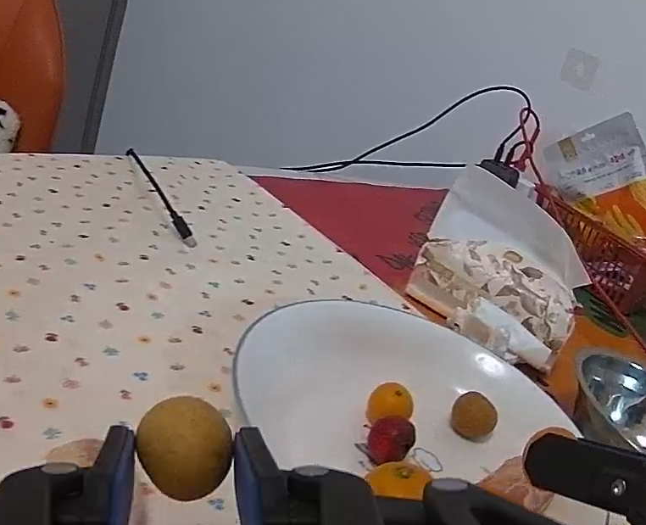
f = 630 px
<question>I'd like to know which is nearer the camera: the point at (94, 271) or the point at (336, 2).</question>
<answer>point at (94, 271)</answer>
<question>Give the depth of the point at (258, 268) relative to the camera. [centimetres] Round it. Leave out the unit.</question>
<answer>47</answer>
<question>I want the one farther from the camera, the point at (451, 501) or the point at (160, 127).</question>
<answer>point at (160, 127)</answer>
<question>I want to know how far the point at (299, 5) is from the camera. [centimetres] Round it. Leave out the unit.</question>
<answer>125</answer>
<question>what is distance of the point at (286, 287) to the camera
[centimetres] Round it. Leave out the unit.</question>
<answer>46</answer>
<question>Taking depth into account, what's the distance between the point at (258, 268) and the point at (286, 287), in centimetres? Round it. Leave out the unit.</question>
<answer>3</answer>
